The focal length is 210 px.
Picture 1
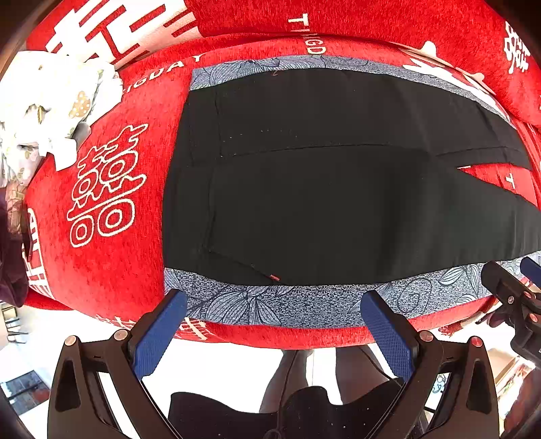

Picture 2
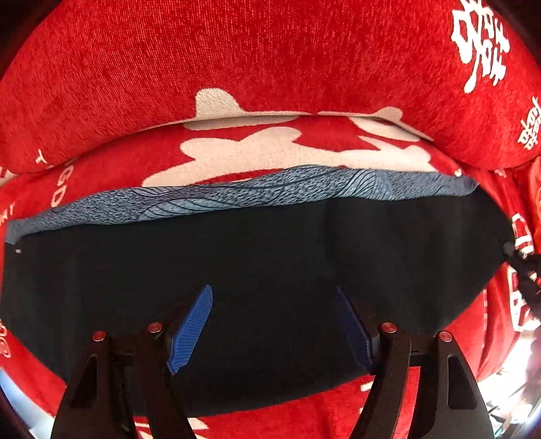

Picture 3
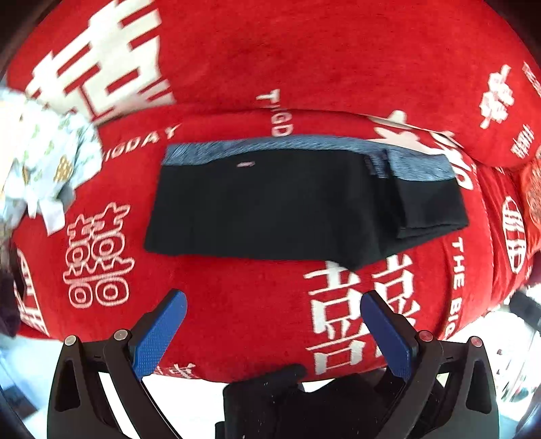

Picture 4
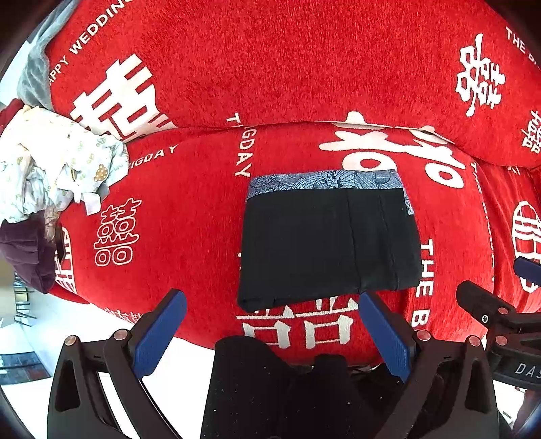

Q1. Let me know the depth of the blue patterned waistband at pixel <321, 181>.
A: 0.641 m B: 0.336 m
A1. B

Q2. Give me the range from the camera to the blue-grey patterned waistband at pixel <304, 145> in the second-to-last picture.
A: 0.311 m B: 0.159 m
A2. A

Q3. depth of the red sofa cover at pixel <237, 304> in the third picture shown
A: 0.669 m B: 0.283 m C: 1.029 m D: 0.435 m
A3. B

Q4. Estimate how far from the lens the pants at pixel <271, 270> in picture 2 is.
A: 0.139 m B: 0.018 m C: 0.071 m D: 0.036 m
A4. A

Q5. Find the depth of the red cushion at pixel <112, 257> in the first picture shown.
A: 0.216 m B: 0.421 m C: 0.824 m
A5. A

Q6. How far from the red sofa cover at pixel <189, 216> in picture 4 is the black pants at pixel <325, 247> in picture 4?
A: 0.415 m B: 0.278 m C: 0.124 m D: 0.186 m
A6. B

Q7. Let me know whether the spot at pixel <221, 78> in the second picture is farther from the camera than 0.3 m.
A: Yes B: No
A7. B

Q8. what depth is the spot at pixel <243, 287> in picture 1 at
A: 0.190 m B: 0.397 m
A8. A

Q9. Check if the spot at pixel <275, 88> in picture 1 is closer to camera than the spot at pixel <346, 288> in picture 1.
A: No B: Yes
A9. A

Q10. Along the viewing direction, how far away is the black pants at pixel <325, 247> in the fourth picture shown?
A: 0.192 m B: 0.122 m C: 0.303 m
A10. C

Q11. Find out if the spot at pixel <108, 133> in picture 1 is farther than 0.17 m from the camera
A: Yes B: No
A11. A

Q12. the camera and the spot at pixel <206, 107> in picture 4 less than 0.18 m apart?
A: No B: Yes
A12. A

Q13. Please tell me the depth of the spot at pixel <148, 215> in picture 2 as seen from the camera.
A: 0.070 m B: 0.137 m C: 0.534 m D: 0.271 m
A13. B

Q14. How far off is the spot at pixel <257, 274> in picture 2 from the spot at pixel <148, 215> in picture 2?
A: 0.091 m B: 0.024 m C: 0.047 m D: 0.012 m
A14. A

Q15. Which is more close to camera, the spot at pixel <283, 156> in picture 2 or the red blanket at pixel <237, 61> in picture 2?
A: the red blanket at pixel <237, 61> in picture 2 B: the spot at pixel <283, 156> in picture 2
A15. A

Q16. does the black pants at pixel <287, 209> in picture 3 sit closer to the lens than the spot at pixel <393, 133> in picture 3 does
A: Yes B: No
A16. A

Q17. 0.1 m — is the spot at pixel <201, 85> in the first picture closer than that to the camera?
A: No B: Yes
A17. A

